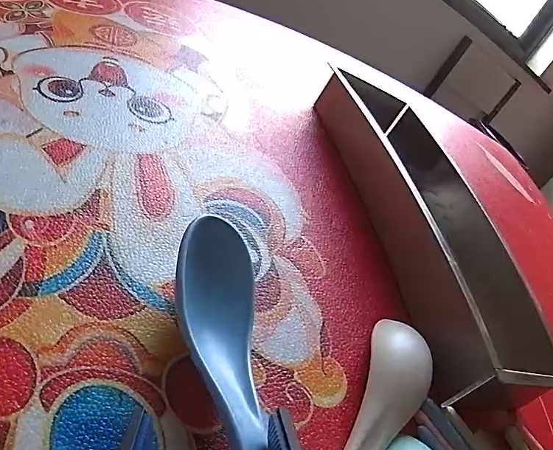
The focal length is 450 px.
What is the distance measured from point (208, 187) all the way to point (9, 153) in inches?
3.82

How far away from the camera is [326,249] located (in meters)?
0.24

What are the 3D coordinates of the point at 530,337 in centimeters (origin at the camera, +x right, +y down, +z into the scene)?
(16.0, 6.1, 24.4)

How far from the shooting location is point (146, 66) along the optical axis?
0.962ft

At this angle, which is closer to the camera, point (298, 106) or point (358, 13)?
point (298, 106)

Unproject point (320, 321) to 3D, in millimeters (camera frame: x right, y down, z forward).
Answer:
(20, 42, 197)

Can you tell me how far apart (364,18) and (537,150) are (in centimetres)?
111.3

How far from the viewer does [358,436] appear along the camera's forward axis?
15.3 centimetres

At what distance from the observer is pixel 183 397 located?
13.8 centimetres

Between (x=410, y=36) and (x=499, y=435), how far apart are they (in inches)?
56.20

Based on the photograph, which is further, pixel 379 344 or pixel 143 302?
pixel 379 344

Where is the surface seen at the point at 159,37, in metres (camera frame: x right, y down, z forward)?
(-0.089, -0.157, 0.343)

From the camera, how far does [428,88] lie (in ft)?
5.08

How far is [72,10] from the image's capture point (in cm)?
31.7

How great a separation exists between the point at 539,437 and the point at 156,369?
9.57 inches

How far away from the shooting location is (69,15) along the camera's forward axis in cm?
30.8

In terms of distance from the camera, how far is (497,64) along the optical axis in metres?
1.52

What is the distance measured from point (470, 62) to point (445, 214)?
1.43 metres

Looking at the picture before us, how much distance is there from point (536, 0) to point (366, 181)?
6.080 feet

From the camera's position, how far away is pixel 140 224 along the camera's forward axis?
183 millimetres

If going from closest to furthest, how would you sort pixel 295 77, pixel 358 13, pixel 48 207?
1. pixel 48 207
2. pixel 295 77
3. pixel 358 13

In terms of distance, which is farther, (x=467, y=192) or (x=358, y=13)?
(x=358, y=13)

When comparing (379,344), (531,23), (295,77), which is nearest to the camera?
(379,344)
